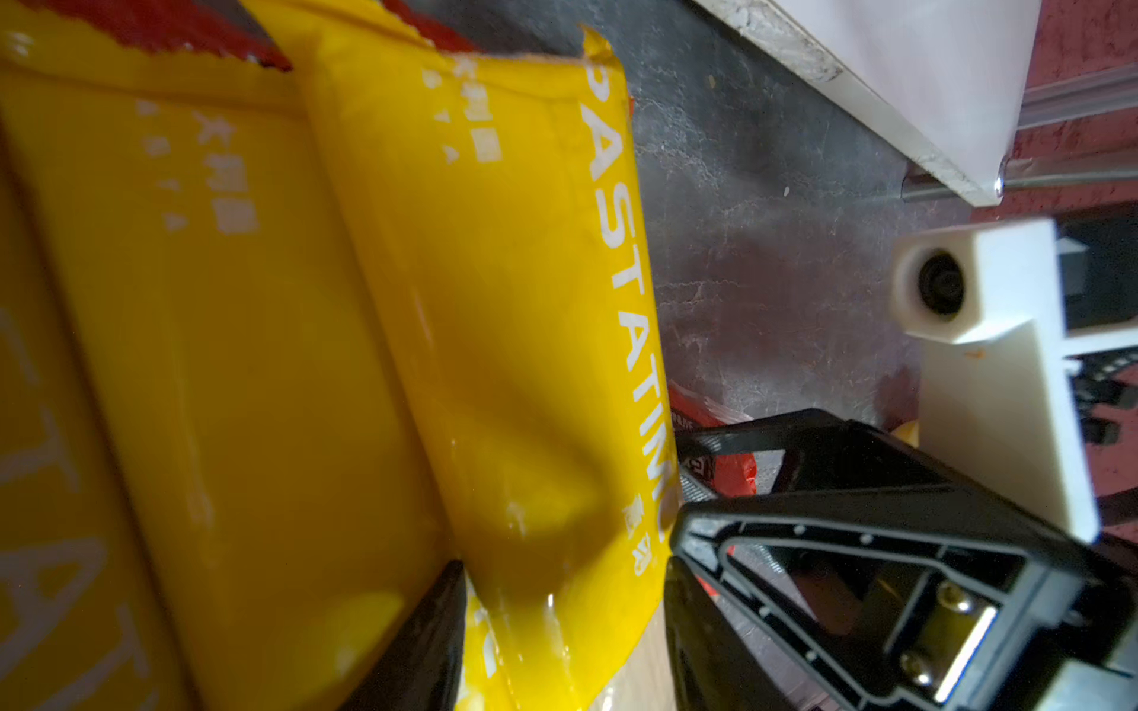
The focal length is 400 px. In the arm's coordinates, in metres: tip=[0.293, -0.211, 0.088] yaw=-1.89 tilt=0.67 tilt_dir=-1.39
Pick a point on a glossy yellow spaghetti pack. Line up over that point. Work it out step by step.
Glossy yellow spaghetti pack: at (492, 308)
Spot straight below the gripper: (561, 584)
Gap right in the image ≈ -0.015 m
Gap up in the image ≈ 0.061 m
Image right, in the arm's axes = (cos(yaw), sin(yaw)) = (cos(-1.89), sin(-1.89)) = (-0.314, -0.949)
Image up, in the arm's axes = (-sin(yaw), cos(yaw)) = (0.949, -0.314)
Move = gap right × image right + gap up × image up = -0.015 × (-0.314, -0.949) + 0.061 × (0.949, -0.314) = (0.063, -0.005) m
New position = tip + move = (0.293, -0.211) + (0.063, -0.005) = (0.356, -0.216) m
Length of the move = √(0.063² + (-0.005)²) = 0.063 m
Lined up before the move (within 0.02 m)? 0.063 ≥ 0.02, so no
